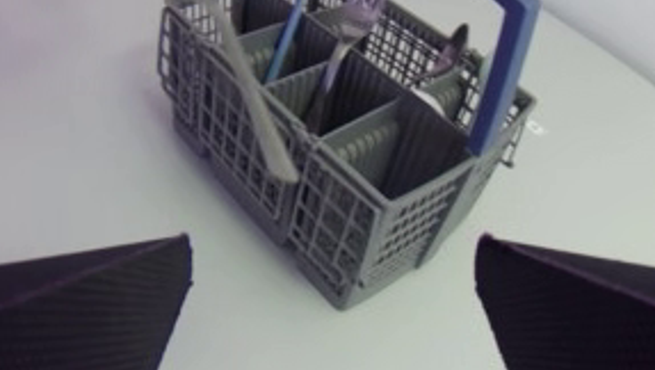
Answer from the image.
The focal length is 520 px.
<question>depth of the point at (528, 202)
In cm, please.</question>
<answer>42.1 centimeters, roughly.</answer>
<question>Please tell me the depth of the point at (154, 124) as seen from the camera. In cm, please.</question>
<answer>Its depth is about 41.1 centimeters.</answer>
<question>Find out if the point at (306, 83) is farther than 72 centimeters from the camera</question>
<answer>no</answer>
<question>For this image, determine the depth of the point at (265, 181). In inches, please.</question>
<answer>The depth is 12.4 inches.</answer>
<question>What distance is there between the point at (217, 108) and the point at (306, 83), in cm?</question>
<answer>The distance is about 5.9 centimeters.</answer>
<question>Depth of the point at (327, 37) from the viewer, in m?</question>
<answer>Depth: 0.329 meters.</answer>
